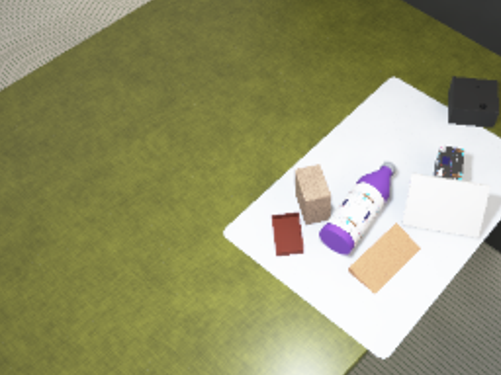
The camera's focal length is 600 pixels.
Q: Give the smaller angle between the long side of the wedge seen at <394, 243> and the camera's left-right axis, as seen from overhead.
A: 43°
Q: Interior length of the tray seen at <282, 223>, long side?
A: 0.08m
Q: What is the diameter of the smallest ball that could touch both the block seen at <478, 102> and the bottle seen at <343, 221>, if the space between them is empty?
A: 0.19m
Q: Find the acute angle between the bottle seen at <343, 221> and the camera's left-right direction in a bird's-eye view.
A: 54°
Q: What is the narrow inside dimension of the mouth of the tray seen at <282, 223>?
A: 0.05m
